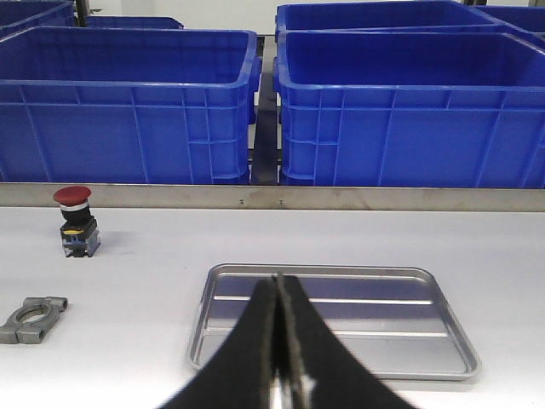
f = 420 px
Looking through the camera, the point at (x=187, y=135) is about 56cm away.
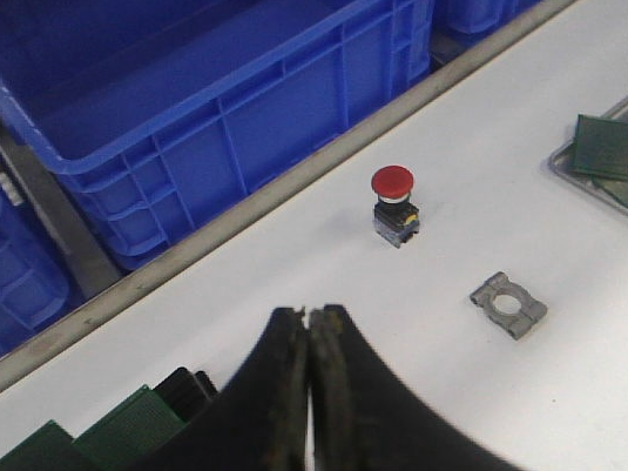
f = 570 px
Looking through the camera, the point at (x=198, y=170) is about 53cm away.
